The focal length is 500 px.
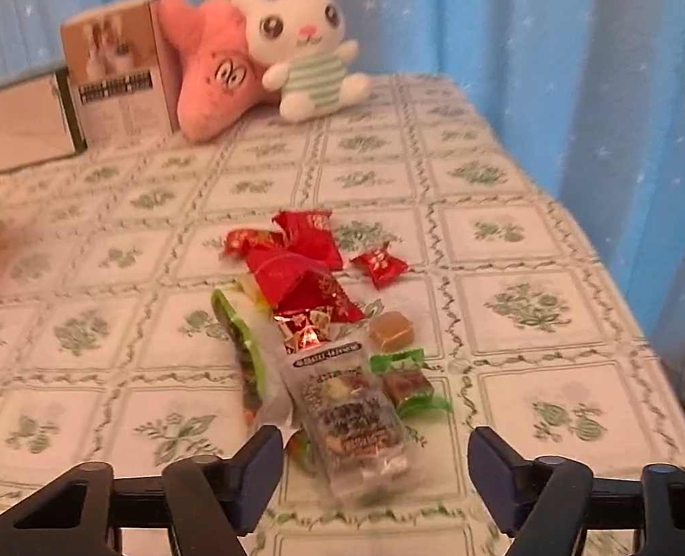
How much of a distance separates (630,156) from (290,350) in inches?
28.53

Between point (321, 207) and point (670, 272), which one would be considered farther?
point (670, 272)

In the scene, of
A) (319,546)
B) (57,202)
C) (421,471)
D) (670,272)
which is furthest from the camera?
(670,272)

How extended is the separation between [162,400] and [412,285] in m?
0.173

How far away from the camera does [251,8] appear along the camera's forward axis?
1.754 feet

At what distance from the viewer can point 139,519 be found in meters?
0.079

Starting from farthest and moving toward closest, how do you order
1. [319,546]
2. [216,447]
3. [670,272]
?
1. [670,272]
2. [216,447]
3. [319,546]

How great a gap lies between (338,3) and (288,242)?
0.515m

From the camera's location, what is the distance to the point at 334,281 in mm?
311

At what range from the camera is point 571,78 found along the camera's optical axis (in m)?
0.729

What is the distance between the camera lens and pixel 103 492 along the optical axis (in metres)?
0.075

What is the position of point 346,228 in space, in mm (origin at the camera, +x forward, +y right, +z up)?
(391, 3, 38)

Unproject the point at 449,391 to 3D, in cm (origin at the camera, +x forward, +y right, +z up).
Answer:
(25.9, 5.6, -6.0)

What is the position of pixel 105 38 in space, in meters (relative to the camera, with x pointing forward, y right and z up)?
(0.539, -0.300, 0.305)

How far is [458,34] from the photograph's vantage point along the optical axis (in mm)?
731

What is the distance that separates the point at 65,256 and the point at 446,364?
34.3cm

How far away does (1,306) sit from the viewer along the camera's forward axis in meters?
0.362

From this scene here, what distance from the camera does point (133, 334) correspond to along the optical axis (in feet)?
1.042

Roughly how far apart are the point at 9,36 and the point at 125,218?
0.879m

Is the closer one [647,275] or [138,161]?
[138,161]

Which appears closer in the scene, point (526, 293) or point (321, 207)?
point (526, 293)

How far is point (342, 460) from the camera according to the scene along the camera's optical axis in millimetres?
209

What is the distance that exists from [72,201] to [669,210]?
3.133 feet
